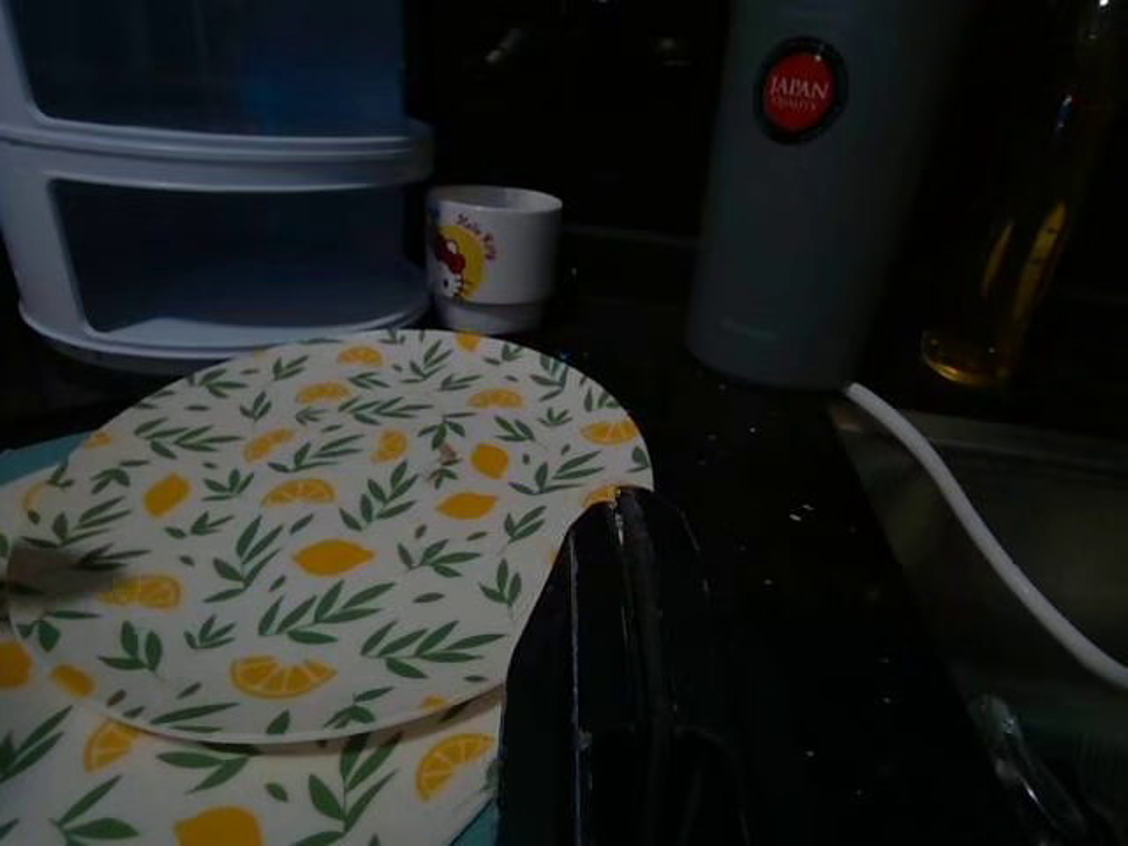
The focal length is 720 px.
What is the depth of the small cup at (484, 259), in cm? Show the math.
Real span ≈ 7.7 cm
Opposite edges: (427, 259), (554, 259)
Apparent span = 554 − 427 = 127 px
Distance from the camera = focal length × real span ÷ apparent span = 720 × 7.7 ÷ 127 = 43.7 cm
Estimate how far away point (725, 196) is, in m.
0.397
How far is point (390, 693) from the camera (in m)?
0.175
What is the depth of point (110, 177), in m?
0.318
